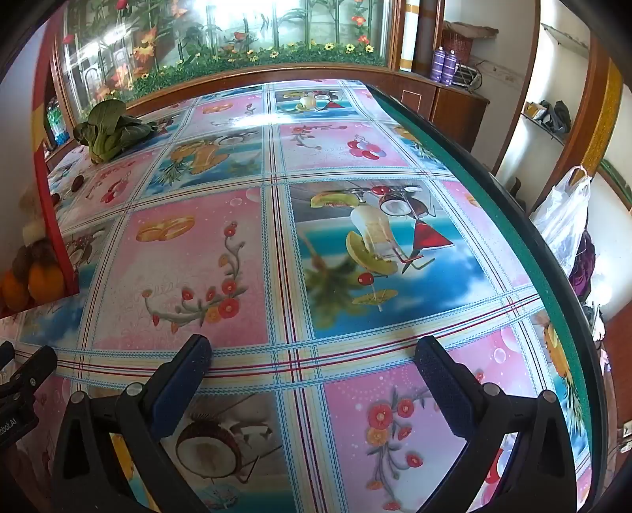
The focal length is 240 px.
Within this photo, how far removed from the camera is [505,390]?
92 millimetres

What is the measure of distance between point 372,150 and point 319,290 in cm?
18.2

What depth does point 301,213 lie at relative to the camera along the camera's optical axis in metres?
0.171

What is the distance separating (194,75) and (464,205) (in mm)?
1268

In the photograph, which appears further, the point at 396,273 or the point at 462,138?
the point at 462,138

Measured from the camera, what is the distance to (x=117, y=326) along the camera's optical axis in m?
0.114

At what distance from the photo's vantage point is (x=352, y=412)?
0.310 feet

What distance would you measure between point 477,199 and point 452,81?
4.140ft

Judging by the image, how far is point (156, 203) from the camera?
0.182 meters

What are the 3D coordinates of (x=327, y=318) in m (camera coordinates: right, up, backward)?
(0.007, -0.027, -0.124)

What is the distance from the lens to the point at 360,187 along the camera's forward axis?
0.191 meters

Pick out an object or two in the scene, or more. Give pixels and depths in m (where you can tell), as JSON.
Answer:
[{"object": "wooden cabinet", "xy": [454, 103], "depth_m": 0.914}, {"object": "leafy green vegetable", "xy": [111, 132]}, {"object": "table", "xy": [356, 158], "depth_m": 0.222}, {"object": "small dark fruit", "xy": [78, 182]}, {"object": "green edge band", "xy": [525, 221]}]

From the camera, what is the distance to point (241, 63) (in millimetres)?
810

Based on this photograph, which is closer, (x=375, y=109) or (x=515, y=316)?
(x=515, y=316)

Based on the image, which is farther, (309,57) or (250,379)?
(309,57)

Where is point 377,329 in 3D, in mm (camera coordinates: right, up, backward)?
(33, -32, -120)

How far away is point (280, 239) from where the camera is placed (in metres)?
0.156

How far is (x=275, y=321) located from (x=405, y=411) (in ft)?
0.260
